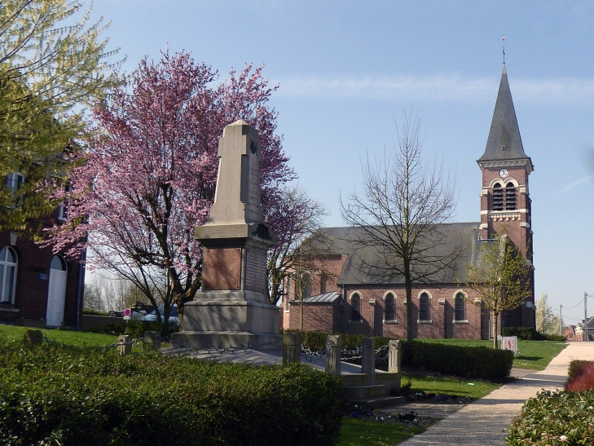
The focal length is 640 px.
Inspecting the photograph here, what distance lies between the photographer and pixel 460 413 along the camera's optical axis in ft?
42.1

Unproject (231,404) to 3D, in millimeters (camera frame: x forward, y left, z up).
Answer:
(5883, 603, -1672)

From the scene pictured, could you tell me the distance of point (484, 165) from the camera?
58052 millimetres

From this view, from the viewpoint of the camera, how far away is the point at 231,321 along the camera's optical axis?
14.1 metres

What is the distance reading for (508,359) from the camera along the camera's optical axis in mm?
22042

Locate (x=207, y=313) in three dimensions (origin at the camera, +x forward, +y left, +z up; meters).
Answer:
(14.42, 2.03, -2.05)

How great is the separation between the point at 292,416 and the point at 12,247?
2166cm

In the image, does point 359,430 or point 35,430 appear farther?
point 359,430

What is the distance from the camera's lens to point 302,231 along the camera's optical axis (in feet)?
110

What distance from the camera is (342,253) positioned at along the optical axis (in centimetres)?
6115

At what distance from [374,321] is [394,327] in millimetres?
1867

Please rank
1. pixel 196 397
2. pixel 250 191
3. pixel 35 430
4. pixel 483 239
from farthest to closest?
pixel 483 239, pixel 250 191, pixel 196 397, pixel 35 430

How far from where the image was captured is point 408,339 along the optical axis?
25.1 m

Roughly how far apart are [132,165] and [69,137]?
34.9ft

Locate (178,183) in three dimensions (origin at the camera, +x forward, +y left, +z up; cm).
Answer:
(2014, 377, 124)

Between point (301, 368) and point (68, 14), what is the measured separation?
6.86 m

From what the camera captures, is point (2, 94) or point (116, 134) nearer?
point (2, 94)

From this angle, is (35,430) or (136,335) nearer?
(35,430)

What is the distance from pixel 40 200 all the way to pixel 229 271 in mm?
5192

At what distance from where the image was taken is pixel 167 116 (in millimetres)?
21346

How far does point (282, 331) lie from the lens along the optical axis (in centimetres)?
2598

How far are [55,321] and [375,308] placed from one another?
34.7 meters

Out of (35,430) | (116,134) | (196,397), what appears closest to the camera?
(35,430)
